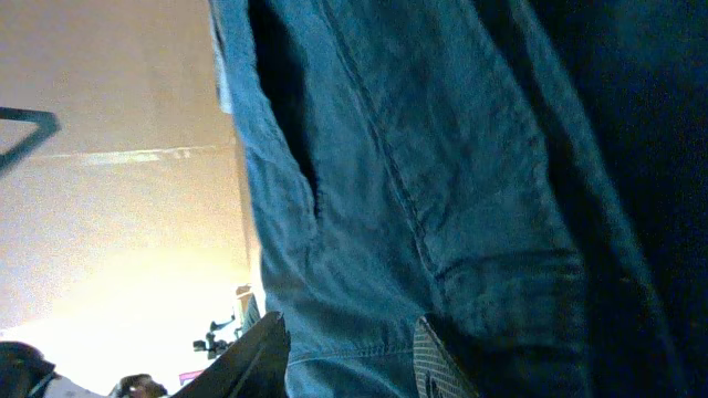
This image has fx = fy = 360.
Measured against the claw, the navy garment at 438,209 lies right.
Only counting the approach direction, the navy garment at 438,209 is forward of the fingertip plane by 16 millimetres.
